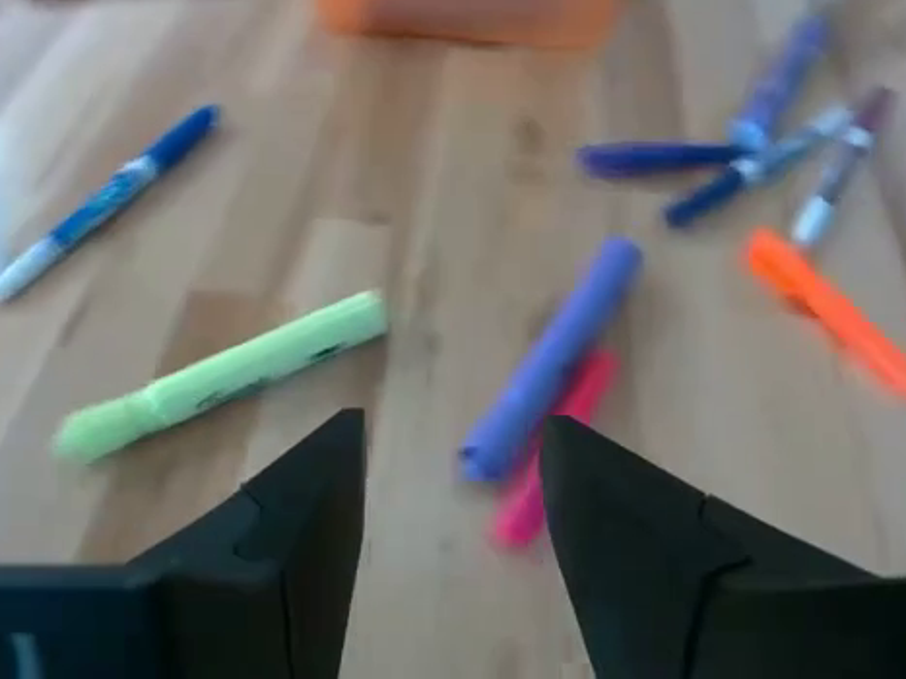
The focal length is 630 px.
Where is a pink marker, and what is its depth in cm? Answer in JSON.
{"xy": [522, 513], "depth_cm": 20.6}
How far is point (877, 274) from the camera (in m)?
0.277
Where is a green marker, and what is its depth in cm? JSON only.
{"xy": [224, 377], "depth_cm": 22.6}
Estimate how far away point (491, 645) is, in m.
0.192
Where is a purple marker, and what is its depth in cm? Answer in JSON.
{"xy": [491, 452], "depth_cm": 21.1}
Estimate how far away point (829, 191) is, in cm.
29.6
